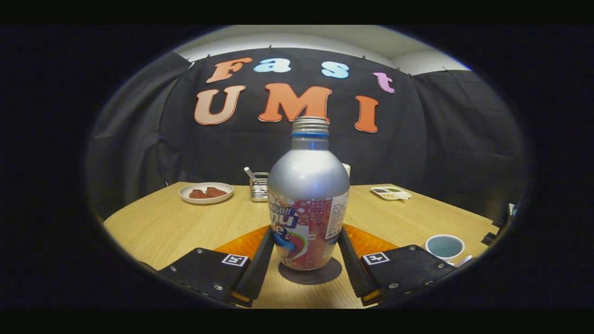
depth at the upright bottle - 9.6 cm
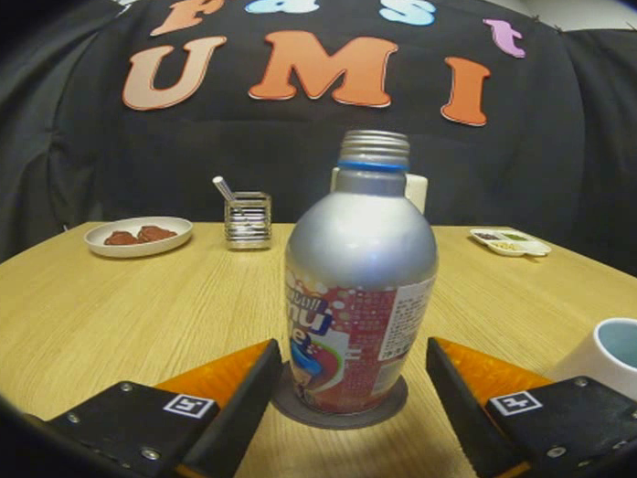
depth at the wooden table - 21.2 cm
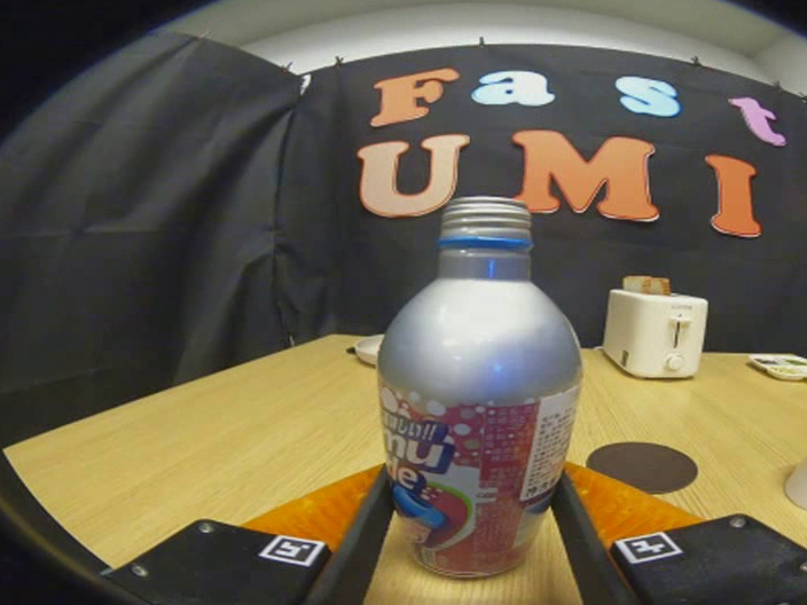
depth at the bottle - 9.7 cm
